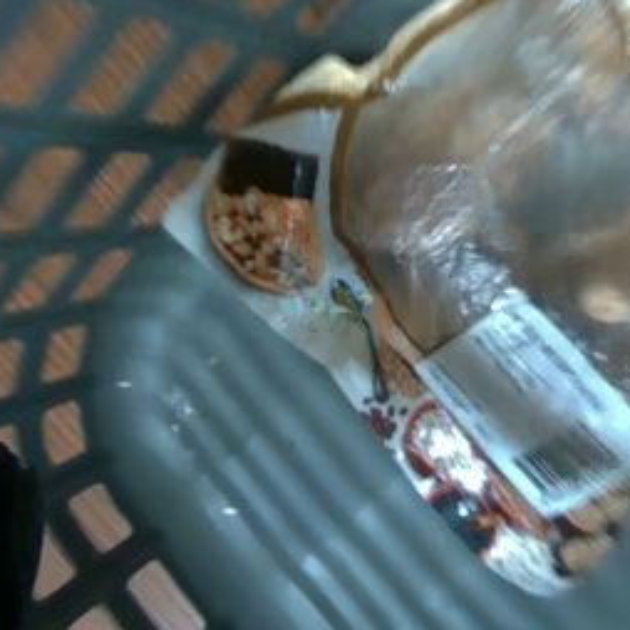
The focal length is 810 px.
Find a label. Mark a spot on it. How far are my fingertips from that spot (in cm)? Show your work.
Where the fingertips would meet: at (404, 491), depth ≈ 9.5 cm
Label: at (566, 440), depth ≈ 18.3 cm
Forward = object depth - fingertip depth = 18.3 - 9.5 = 8.8 cm
Right of the fingertips ≈ 3.6 cm
Down from the fingertips ≈ 2.0 cm
Straight-line distance = √(forward² + right² + down²) = √(8.8² + 3.6² + 2.0²) = 9.7 cm
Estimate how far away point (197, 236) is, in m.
0.202
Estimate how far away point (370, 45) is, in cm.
21.8
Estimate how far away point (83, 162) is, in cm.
18.0
